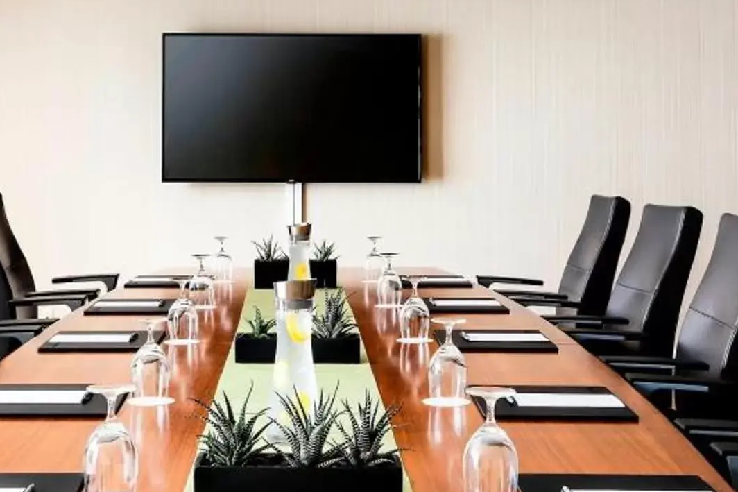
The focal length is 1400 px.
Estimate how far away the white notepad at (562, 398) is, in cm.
280.3
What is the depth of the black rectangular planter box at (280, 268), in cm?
553.9
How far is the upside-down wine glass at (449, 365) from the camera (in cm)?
282.4
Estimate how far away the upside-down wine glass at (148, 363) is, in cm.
274.8
